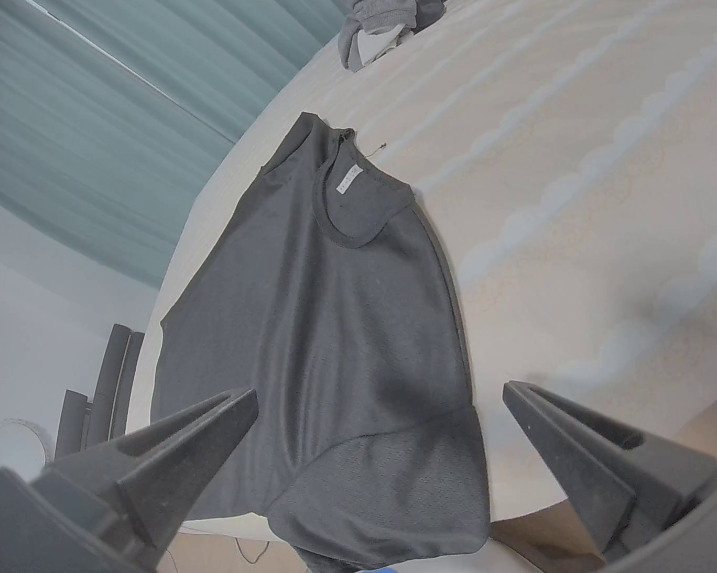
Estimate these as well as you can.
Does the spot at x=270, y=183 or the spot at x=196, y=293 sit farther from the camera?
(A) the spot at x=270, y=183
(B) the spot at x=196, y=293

(B) the spot at x=196, y=293

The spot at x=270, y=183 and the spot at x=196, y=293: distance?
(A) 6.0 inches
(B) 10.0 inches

(B) 10.0 inches

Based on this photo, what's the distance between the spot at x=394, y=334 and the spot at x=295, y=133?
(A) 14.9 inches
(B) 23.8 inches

(A) 14.9 inches

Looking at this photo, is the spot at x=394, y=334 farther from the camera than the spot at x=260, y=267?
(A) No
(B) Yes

(A) No

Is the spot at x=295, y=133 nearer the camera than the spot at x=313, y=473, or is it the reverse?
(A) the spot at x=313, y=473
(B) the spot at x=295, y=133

(A) the spot at x=313, y=473

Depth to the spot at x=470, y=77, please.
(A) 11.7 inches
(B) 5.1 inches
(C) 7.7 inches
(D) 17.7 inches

(C) 7.7 inches

